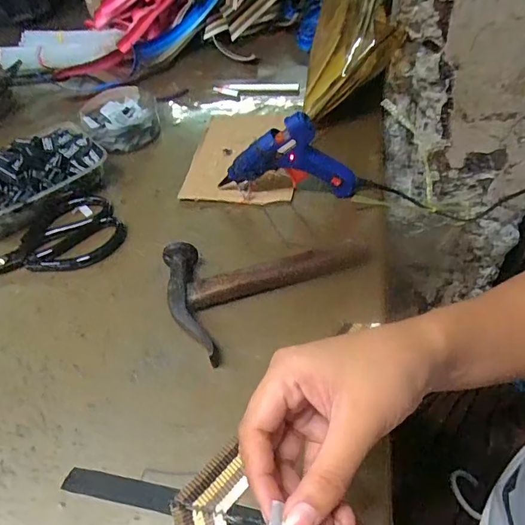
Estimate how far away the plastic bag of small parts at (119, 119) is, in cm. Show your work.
Edges: (80, 119), (159, 119)
Physical size ≈ 10.6 cm
Size in pixels = 159 - 80 = 79 px
Focal length ≈ 450 px
Depth = focal length * physical size / size in pixels = 450 * 10.6 / 79 = 60.4 cm
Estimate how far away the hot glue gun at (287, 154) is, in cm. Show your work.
Edges: (227, 169), (357, 180)
Physical size ≈ 13.2 cm
Size in pixels = sqrt((357 - 227)^2 + (180 - 169)^2) = 130 px
Depth = focal length * physical size / size in pixels = 450 * 13.2 / 130 = 45.7 cm
